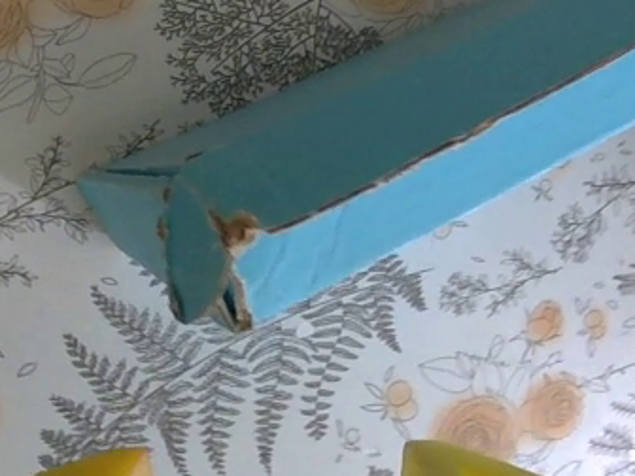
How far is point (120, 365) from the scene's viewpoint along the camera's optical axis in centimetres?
25.0

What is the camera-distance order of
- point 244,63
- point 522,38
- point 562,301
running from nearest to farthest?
point 522,38
point 244,63
point 562,301

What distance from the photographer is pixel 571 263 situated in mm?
322

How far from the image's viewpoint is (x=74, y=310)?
242 millimetres

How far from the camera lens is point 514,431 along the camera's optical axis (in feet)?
1.045

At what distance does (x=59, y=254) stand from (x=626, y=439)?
26.2 cm

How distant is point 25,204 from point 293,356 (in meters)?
0.110

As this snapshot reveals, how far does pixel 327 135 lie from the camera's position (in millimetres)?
126

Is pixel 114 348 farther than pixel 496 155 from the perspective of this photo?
Yes

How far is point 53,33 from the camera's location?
230mm

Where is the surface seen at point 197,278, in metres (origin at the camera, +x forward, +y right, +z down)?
(0.118, -0.019, 0.006)

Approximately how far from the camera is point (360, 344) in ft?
0.936

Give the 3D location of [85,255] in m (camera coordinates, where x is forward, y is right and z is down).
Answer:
(0.241, -0.077, 0.006)

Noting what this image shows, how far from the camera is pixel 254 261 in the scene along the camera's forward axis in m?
0.113

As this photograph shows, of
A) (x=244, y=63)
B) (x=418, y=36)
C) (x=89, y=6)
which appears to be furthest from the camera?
(x=418, y=36)

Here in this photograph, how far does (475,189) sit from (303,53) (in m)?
0.144

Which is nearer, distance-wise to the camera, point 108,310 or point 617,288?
point 108,310

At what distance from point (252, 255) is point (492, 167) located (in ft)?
0.166

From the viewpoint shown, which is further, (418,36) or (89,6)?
(418,36)

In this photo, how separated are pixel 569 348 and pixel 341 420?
10.9 centimetres

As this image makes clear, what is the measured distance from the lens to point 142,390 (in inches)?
9.98

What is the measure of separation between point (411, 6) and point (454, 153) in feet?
0.561

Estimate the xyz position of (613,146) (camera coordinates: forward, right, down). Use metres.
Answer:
(0.325, 0.127, -0.040)
